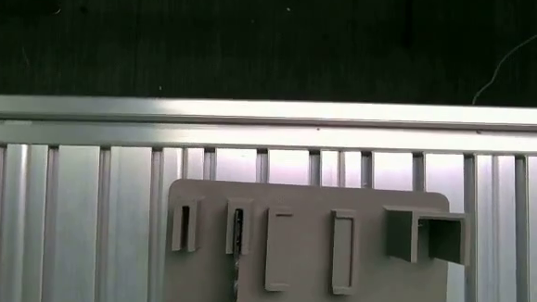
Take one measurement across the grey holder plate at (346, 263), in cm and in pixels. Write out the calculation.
True span ≈ 20.5 cm
Opposite edges: (165, 282), (445, 297)
Span in the image = sqrt((445 - 165)^2 + (297 - 282)^2) = 280 px
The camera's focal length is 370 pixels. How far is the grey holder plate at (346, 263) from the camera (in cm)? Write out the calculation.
Depth = focal length * true span / span in the image = 370 * 20.5 / 280 = 27.1 cm
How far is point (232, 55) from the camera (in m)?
1.09
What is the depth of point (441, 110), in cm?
27.7
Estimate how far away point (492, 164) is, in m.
0.28
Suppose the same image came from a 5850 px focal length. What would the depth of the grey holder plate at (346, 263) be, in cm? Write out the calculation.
Depth = focal length * true span / span in the image = 5850 * 20.5 / 280 = 428.3 cm
